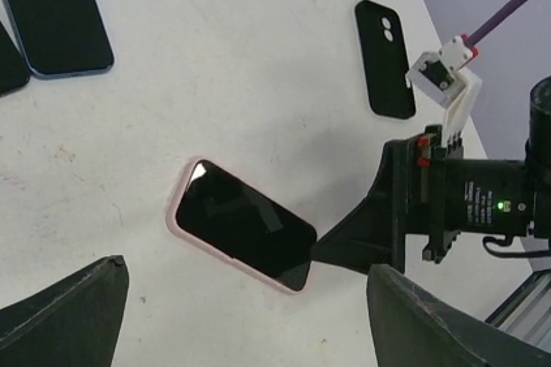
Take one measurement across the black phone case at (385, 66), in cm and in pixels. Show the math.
True span: about 15.4 cm
Edges: (376, 3), (394, 118)
Span in pixels = sqrt((394 - 376)^2 + (118 - 3)^2) = 116 px
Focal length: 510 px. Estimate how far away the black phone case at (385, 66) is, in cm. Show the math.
Distance from the camera = focal length * true span / span in pixels = 510 * 15.4 / 116 = 67.7 cm
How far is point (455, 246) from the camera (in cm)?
65.5
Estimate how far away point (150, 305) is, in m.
0.40
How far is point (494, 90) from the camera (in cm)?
74.9
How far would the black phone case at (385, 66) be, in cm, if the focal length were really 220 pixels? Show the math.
Distance from the camera = focal length * true span / span in pixels = 220 * 15.4 / 116 = 29.2 cm
